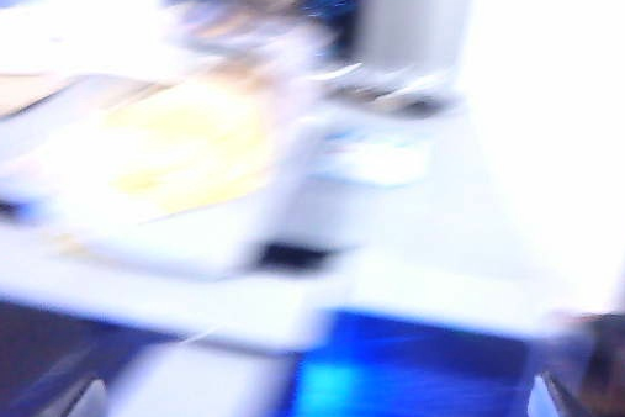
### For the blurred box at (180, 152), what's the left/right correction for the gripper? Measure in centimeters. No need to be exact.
left by 5

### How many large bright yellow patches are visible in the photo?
One

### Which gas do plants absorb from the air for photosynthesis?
Carbon dioxide

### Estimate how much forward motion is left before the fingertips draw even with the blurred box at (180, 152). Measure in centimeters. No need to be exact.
9

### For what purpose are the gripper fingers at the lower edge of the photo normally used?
Grasping objects

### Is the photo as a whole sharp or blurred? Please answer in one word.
Blurred

